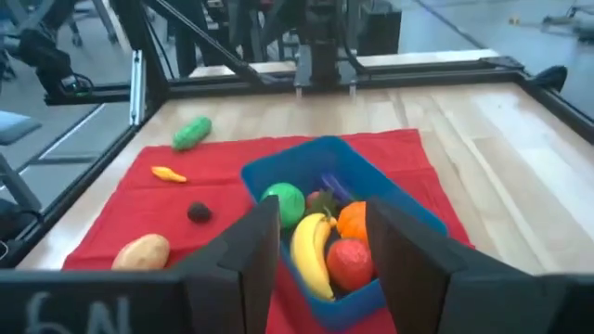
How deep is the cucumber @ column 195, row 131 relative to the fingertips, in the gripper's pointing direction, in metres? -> 0.395 m
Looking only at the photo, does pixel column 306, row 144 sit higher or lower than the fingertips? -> Higher
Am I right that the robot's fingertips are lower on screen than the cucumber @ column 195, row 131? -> Yes
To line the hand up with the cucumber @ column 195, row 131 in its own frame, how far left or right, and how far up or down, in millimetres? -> Left: 180 mm, down: 67 mm
